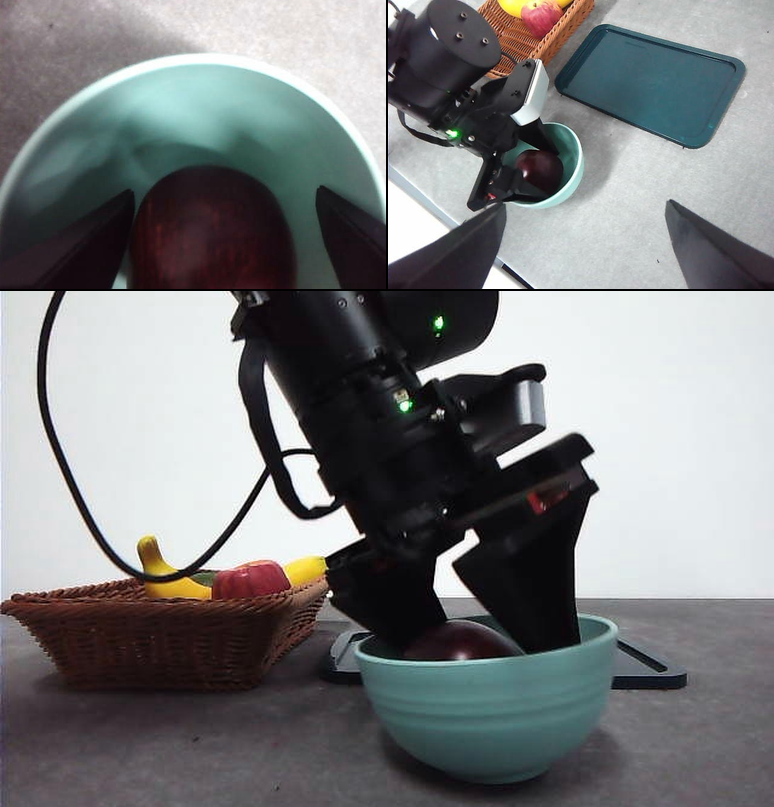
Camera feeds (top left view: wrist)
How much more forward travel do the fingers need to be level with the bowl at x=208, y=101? 2.2 cm
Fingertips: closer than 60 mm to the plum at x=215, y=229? yep
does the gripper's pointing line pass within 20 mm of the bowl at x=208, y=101 nope
